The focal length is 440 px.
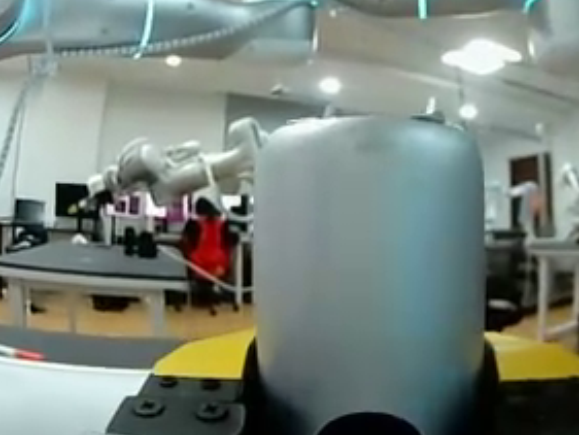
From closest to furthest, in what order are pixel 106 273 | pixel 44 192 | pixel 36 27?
pixel 36 27, pixel 106 273, pixel 44 192

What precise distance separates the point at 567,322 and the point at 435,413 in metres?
3.863

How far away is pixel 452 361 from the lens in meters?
0.080

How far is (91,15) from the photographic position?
0.395 meters

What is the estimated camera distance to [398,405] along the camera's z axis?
7.7 centimetres

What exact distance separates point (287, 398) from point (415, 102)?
4930 mm

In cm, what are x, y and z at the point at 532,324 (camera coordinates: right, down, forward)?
(205.1, 101.1, 331.2)

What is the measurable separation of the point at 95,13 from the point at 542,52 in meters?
0.521

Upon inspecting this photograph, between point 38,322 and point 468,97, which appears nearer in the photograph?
point 38,322

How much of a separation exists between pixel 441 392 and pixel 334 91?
4720 millimetres

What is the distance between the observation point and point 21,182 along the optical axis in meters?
4.068

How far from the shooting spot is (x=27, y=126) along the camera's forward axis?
4088 millimetres

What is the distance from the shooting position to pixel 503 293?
231.9cm

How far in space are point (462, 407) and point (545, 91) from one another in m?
5.237

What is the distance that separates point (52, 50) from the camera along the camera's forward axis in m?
0.396

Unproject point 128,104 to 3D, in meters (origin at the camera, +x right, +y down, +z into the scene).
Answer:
(-1.834, -1.181, 4.538)

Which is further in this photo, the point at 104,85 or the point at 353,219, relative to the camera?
the point at 104,85

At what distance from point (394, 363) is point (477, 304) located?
0.023 metres

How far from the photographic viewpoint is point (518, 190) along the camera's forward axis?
15.759 ft

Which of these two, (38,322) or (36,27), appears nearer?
(36,27)

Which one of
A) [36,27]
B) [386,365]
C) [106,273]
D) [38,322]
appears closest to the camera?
[386,365]

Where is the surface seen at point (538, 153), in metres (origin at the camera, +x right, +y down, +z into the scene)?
(3.135, -0.753, 4.837)

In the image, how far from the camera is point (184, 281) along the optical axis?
1.386 m
